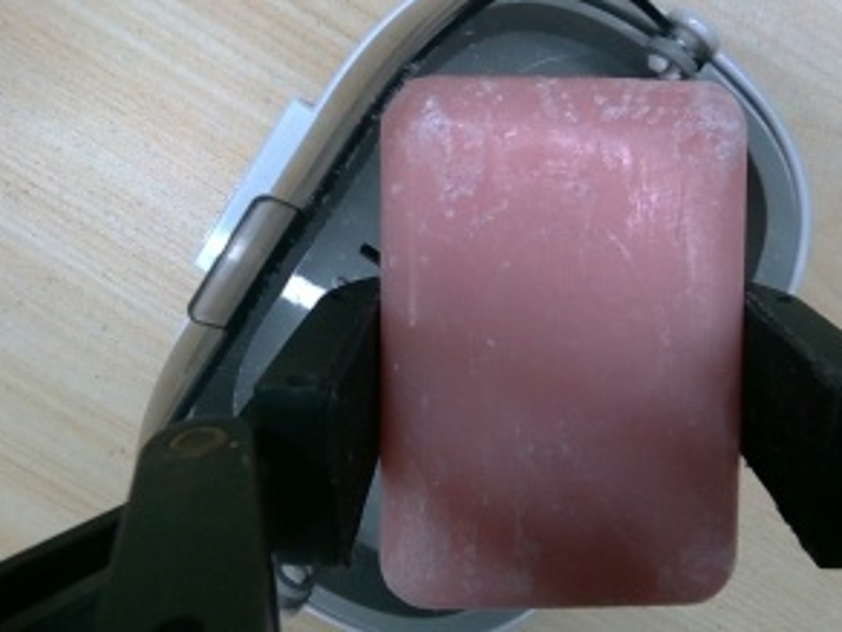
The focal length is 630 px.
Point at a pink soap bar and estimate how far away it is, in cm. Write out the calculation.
Position in the image: (563, 180)
Edge pixels: (382, 343), (739, 343)
Span in pixels = 739 − 382 = 357 px
Physical span ≈ 4.6 cm
Depth = focal length × physical span ÷ span in pixels = 630 × 4.6 ÷ 357 = 8.1 cm
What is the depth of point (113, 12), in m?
0.15
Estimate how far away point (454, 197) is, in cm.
7.6
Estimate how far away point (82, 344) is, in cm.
16.2
